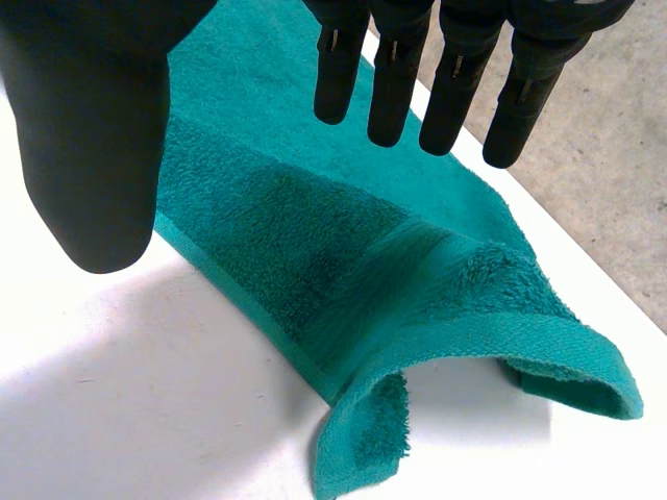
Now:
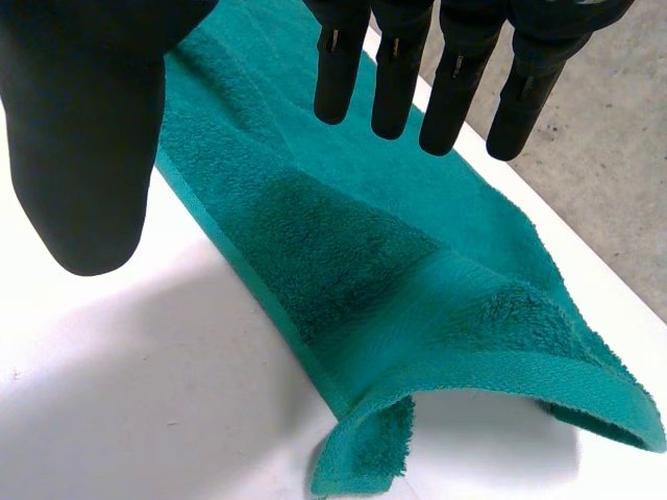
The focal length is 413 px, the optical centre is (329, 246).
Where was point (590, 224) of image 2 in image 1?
[568, 210]
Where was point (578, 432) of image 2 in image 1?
[547, 408]
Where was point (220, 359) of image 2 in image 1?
[152, 319]
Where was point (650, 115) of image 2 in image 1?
[626, 99]
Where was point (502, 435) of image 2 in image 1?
[467, 409]
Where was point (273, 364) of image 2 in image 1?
[214, 326]
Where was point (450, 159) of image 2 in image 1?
hidden
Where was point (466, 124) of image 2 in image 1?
hidden
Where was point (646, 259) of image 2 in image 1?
[622, 245]
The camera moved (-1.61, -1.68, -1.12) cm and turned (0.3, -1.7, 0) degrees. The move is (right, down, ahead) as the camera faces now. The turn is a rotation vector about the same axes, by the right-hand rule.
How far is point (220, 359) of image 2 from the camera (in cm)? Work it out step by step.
Match in image 1: (152, 319)
Lens distortion: small
With the camera's turn undone = (152, 319) rotated by (-0.3, 1.7, 0) degrees = (166, 320)
Shift in x = 166 - 220 = -54 px
Pixels from centre = 166 - 329 = -163 px
Depth = (focal length * move right - pixels from centre * move ahead) / shift = (413 * (-1.61) - (-163) * (-1.12)) / (-54) = (-664.93 - 182.56) / (-54) = -847.49 / (-54) = 15.7 cm
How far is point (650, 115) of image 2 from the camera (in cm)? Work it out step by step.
Match in image 1: (626, 99)
Lens distortion: small
With the camera's turn undone = (626, 99) rotated by (-0.3, 1.7, 0) degrees = (644, 98)
Shift in y = 98 - 115 = -17 px
Pixels from centre = 98 - 246 = -148 px
Depth = (focal length * move down - pixels from centre * move ahead) / shift = (413 * (-1.68) - (-148) * (-1.12)) / (-17) = (-693.84 - 165.76) / (-17) = -859.6 / (-17) = 50.6 cm
